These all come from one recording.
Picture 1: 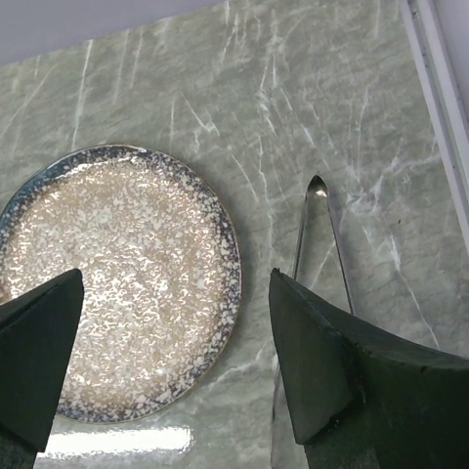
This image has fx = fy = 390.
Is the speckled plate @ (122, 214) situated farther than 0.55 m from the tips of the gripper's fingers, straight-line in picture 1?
No.
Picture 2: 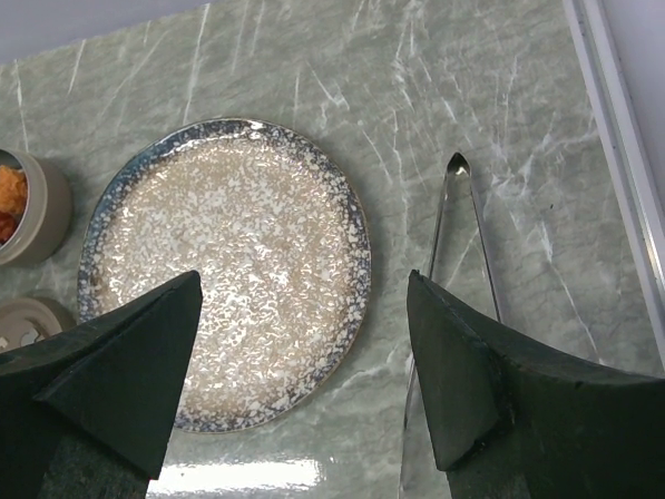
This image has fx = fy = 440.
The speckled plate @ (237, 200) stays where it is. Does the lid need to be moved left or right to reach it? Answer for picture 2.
Right.
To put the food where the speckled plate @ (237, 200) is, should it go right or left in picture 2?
Right.
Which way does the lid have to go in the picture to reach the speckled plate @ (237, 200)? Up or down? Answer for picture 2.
Up.
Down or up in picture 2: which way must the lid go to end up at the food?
Up.
